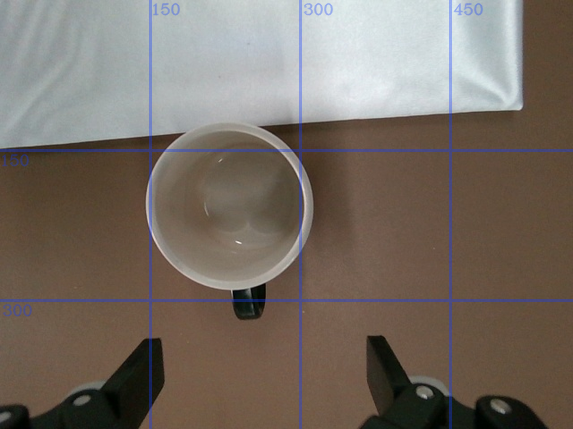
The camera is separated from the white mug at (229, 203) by 27.9 centimetres.
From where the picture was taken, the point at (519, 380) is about 28.7 centimetres away.
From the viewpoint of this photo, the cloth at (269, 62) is 26.5 centimetres away.
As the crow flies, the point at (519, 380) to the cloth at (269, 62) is 33.0 centimetres.
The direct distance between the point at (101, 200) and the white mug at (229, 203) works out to 10.6 centimetres.
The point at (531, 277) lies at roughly 27.7 centimetres from the camera.
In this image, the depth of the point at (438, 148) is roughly 26.9 centimetres.
